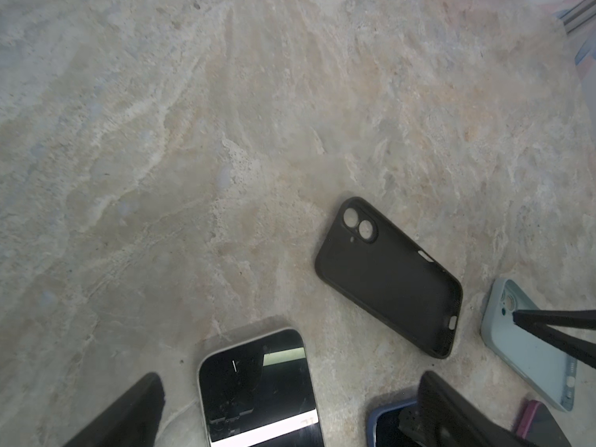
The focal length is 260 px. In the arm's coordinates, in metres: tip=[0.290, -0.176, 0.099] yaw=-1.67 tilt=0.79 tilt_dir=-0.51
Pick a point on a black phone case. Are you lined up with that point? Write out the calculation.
Black phone case: at (400, 286)
Going straight down, the gripper lands at: (239, 352)
Gap right in the image ≈ 0.146 m
Gap up in the image ≈ 0.041 m
Image right, in the arm's axes = (cos(yaw), sin(yaw)) = (cos(-1.67), sin(-1.67)) = (-0.099, -0.995)
Image up, in the arm's axes = (-sin(yaw), cos(yaw)) = (0.995, -0.099)
Move = gap right · image right + gap up · image up = 0.146 · (-0.099, -0.995) + 0.041 · (0.995, -0.099) = (0.026, -0.149) m
Target = tip + move = (0.290, -0.176) + (0.026, -0.149) = (0.316, -0.325) m
Length of the move = √(0.026² + (-0.149)²) = 0.151 m
Lined up (within 0.02 m)? 0.151 ≥ 0.02, so no
